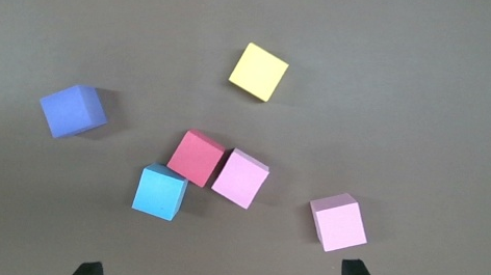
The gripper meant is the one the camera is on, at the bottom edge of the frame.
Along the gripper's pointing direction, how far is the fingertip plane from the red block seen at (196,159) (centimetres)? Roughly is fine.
Roughly 41 centimetres.
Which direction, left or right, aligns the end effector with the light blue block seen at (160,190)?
Confirmed: left.
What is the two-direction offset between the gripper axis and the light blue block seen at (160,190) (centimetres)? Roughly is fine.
The gripper should go 11 centimetres to the left and 8 centimetres down.
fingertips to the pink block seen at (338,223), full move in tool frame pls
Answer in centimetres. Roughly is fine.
The hand-frame displacement from the fingertips to the pink block seen at (338,223) is 14 centimetres to the right, 13 centimetres down and 39 centimetres forward.
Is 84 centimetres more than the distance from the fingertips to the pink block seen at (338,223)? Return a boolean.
True
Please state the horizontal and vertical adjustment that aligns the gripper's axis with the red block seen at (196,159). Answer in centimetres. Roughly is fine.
The alignment correction needed for the red block seen at (196,159) in the gripper's frame is 6 centimetres to the left and 4 centimetres down.
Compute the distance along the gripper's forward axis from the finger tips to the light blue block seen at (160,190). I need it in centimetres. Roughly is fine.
40 centimetres.
